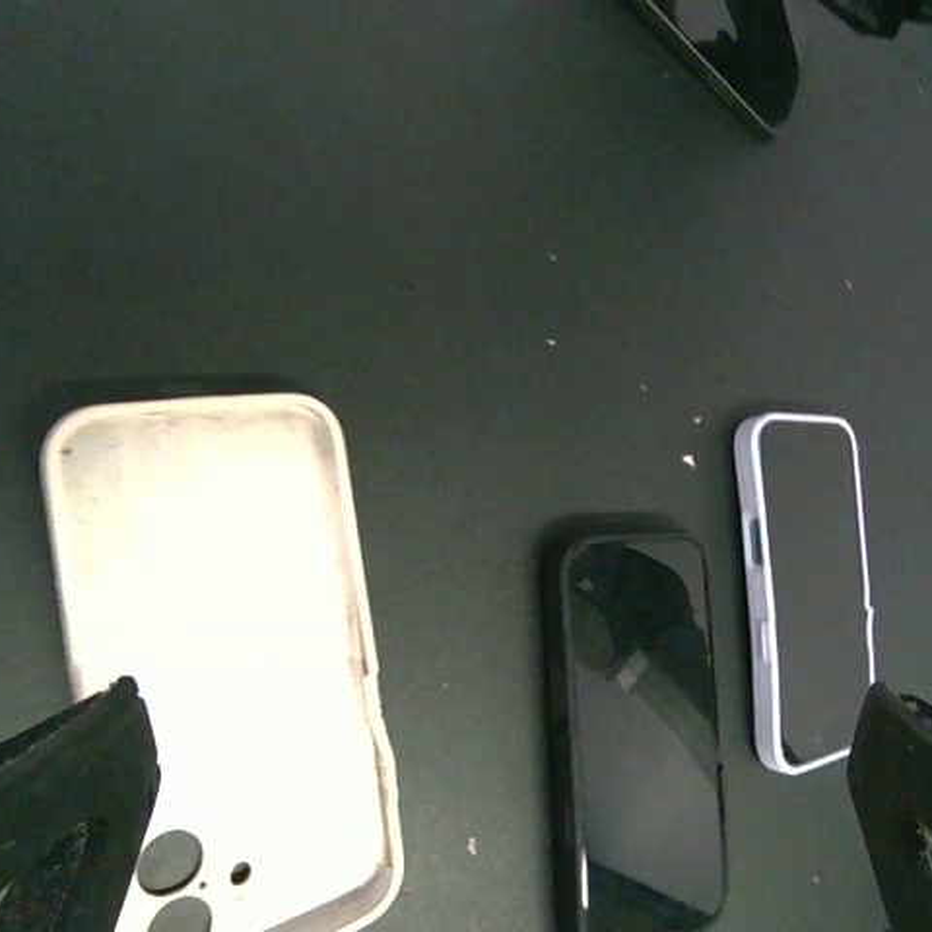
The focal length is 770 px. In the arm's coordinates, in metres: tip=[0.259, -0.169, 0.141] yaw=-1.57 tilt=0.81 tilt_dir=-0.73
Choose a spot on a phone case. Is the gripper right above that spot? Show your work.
Phone case: at (206, 532)
Spot straight below the gripper: (221, 642)
Error right in the image ≈ -0.005 m
Error up in the image ≈ 0.029 m
Image right, in the arm's axes = (cos(yaw), sin(yaw)) = (cos(-1.57), sin(-1.57)) = (0.001, -1.000)
Image up, in the arm's axes = (-sin(yaw), cos(yaw)) = (1.000, 0.001)
Move = error right × image right + error up × image up = -0.005 × (0.001, -1.000) + 0.029 × (1.000, 0.001) = (0.029, 0.005) m
Goal = tip + move = (0.259, -0.169) + (0.029, 0.005) = (0.288, -0.164) m
Distance to move = √(0.029² + 0.005²) = 0.029 m
Lined up (within 0.02 m)? 0.029 ≥ 0.02, so no
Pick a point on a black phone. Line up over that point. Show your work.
Black phone: at (736, 43)
Spot straight below the gripper: (221, 642)
Error right in the image ≈ 0.208 m
Error up in the image ≈ 0.254 m
Image right, in the arm's axes = (cos(yaw), sin(yaw)) = (cos(-1.57), sin(-1.57)) = (0.001, -1.000)
Image up, in the arm's axes = (-sin(yaw), cos(yaw)) = (1.000, 0.001)
Move = error right × image right + error up × image up = 0.208 × (0.001, -1.000) + 0.254 × (1.000, 0.001) = (0.254, -0.208) m
Goal = tip + move = (0.259, -0.169) + (0.254, -0.208) = (0.513, -0.377) m
Distance to move = √(0.254² + (-0.208)²) = 0.328 m
Lined up already (within 0.02 m)? 0.328 ≥ 0.02, so no
